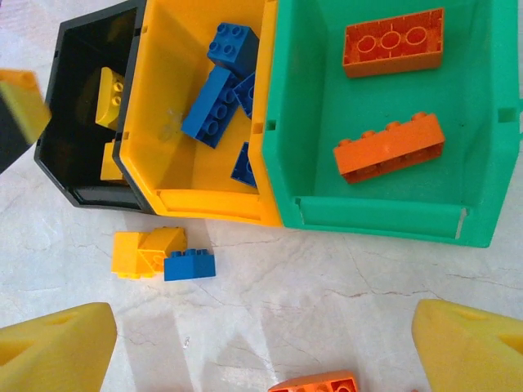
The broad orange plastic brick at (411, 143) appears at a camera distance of 194 mm.
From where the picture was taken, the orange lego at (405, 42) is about 217 mm away.
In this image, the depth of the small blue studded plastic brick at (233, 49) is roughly 256 mm.
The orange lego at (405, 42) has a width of 37 mm.
